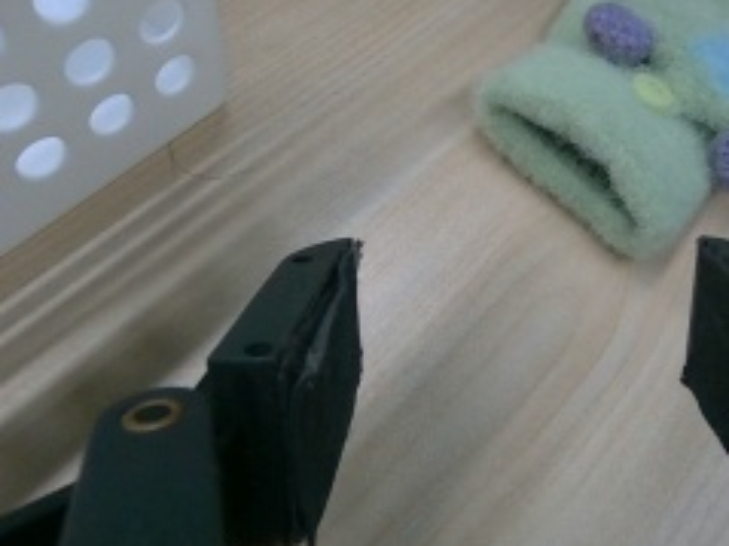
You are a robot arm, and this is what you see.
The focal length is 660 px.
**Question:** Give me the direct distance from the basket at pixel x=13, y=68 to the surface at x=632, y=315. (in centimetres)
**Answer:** roughly 13.0 centimetres

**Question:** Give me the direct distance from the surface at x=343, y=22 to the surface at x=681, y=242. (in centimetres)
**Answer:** roughly 10.9 centimetres

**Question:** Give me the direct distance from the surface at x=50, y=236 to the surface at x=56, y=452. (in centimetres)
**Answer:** roughly 4.5 centimetres

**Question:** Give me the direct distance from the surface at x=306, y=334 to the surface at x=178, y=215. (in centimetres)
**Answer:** roughly 8.6 centimetres

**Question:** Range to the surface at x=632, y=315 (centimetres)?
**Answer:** About 14.9 centimetres.

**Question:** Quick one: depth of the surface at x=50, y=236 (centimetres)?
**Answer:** Its depth is about 15.1 centimetres.

